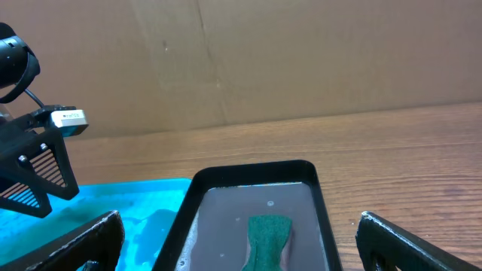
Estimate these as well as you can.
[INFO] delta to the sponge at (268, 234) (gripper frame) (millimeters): right by 33, down by 147, forward by 133
